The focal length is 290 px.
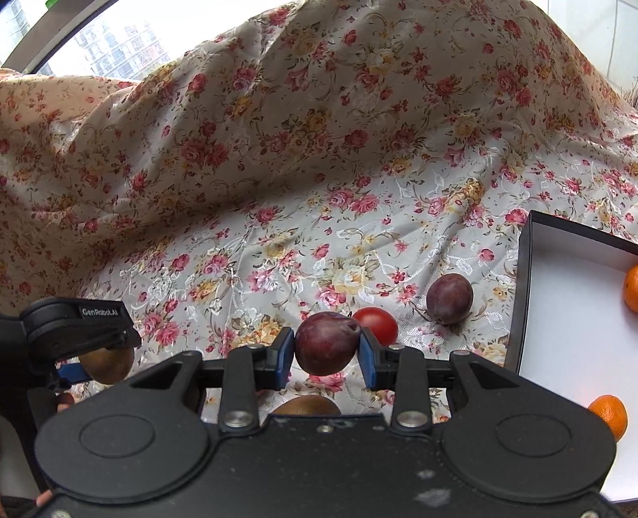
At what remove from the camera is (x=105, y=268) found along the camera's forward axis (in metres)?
0.34

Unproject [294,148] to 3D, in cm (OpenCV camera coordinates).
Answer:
(-3.5, -12.1, 30.2)

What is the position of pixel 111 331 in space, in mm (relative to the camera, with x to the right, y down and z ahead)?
(-145, 47, 157)

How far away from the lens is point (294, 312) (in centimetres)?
24.0

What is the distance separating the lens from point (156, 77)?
25.0cm

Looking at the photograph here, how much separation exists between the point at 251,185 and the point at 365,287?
0.19 meters

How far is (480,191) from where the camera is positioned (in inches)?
10.54

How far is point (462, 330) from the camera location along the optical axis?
0.20 metres

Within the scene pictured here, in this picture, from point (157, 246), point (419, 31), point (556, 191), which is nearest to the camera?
point (419, 31)

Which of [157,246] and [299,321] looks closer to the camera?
[299,321]

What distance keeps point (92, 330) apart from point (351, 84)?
0.30m

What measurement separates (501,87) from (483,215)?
0.16 meters

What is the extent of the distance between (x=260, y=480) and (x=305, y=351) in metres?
0.08

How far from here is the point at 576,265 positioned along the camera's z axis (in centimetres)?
19.7

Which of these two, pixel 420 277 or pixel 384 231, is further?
pixel 384 231

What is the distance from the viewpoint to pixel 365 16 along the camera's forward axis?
0.22 metres

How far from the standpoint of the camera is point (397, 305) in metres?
0.22

